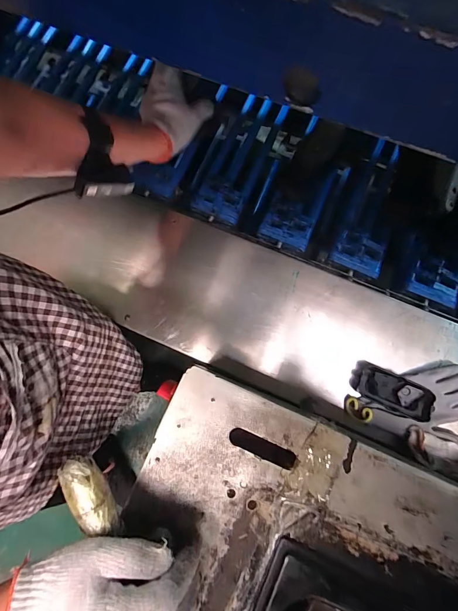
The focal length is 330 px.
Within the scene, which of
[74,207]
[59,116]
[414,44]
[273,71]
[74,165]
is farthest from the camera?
[74,207]

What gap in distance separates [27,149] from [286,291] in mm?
400

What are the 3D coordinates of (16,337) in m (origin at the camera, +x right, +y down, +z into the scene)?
(-0.216, 0.032, 0.334)

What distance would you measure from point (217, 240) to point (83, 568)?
462mm

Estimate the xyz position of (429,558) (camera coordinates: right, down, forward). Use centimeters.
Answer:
(21.1, 26.7, 34.8)

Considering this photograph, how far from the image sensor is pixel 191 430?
14.90 inches

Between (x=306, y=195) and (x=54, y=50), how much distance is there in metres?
0.71

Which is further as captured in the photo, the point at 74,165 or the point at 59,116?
the point at 74,165

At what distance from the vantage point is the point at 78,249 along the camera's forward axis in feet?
1.92

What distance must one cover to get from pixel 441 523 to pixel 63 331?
1.607ft

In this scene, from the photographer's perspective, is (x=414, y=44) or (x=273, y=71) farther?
(x=273, y=71)

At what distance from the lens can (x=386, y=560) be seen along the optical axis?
347mm

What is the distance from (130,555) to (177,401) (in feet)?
0.49

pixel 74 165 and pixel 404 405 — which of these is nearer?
pixel 74 165

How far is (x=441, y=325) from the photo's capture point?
54.2cm

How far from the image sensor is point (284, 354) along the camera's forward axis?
543mm

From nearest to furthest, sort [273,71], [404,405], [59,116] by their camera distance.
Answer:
[273,71] < [59,116] < [404,405]

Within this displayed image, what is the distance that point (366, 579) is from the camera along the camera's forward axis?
0.34m

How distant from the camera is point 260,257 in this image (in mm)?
567

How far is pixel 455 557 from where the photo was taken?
34.8 centimetres

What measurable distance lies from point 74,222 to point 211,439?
1.457 feet

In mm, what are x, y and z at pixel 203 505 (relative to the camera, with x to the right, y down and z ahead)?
(-28, 219, 361)

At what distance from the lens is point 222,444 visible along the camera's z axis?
0.37 m
